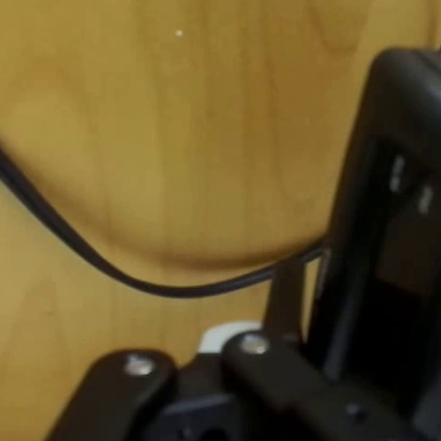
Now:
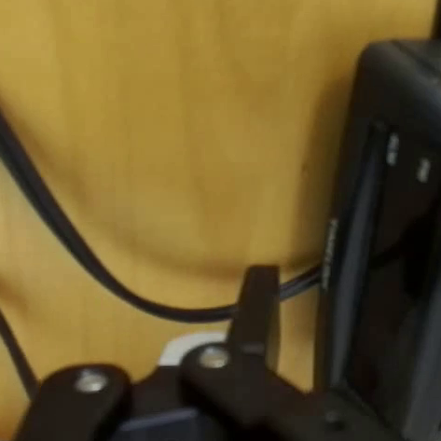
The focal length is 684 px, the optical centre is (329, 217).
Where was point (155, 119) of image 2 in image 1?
[220, 234]
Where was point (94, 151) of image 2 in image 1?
[175, 258]
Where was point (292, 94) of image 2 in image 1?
[316, 210]
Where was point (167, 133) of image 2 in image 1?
[227, 242]
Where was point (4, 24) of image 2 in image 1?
[125, 179]
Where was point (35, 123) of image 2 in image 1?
[137, 242]
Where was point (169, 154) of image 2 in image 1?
[227, 256]
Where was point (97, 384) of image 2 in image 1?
on the gripper
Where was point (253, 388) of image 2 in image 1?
on the gripper
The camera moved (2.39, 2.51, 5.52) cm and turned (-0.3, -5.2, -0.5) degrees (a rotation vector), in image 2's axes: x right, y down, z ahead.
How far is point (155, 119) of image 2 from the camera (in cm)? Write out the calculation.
Same point in image 1: (220, 234)
Lens distortion: small
Without the rotation = (220, 234) rotated by (0.3, 5.2, 0.5) degrees = (283, 230)
Disparity in x = 283 - 155 = 128 px
Pixels from centre = 283 - 329 = -46 px
Depth = (focal length * move right - pixels from centre * move ahead) / disparity = (684 * 2.39 - (-46) * 5.52) / 128 = (1634.76 - (-253.92)) / 128 = 1888.68 / 128 = 14.8 cm
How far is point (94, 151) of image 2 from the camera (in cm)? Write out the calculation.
Same point in image 1: (175, 258)
Lens distortion: small
Without the rotation = (175, 258) rotated by (0.3, 5.2, 0.5) degrees = (239, 253)
Disparity in x = 239 - 94 = 145 px
Pixels from centre = 239 - 329 = -90 px
Depth = (focal length * move right - pixels from centre * move ahead) / disparity = (684 * 2.39 - (-90) * 5.52) / 145 = (1634.76 - (-496.8)) / 145 = 2131.56 / 145 = 14.7 cm
